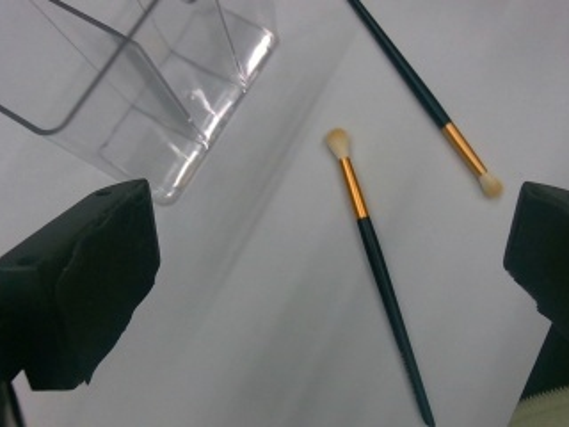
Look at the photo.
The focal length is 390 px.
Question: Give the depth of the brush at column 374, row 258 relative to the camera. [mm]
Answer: 205 mm.

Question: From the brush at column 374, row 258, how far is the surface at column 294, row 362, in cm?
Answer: 7 cm.

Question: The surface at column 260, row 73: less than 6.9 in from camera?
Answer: Nope.

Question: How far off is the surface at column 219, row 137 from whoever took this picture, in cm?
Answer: 23 cm.

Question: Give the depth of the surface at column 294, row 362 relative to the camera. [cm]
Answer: 20 cm.

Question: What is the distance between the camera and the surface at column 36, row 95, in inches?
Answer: 7 in.

